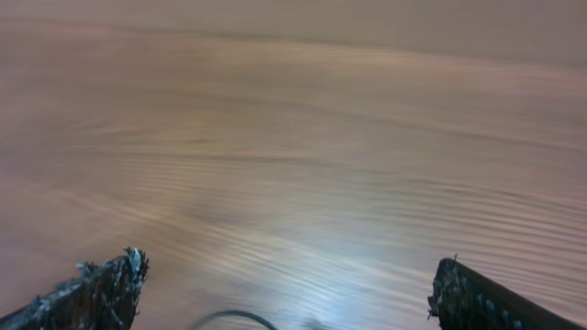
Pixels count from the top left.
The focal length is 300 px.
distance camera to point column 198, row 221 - 37.7cm
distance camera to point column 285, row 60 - 52.9cm
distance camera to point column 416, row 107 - 44.3cm
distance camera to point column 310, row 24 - 52.5cm
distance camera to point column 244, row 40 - 57.3cm
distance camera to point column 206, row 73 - 53.1cm
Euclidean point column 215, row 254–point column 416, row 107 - 34.9cm
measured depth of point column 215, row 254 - 35.2cm
